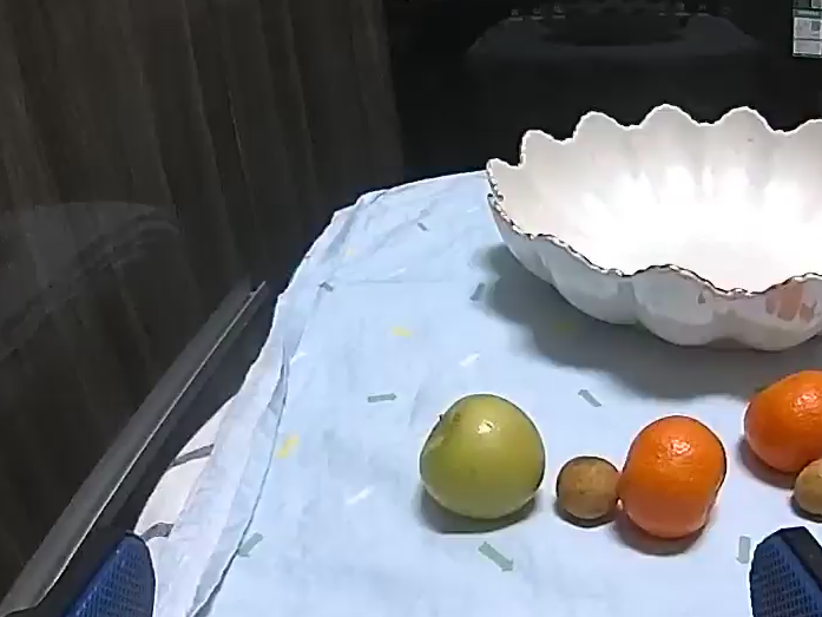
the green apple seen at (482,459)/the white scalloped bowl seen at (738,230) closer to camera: the green apple
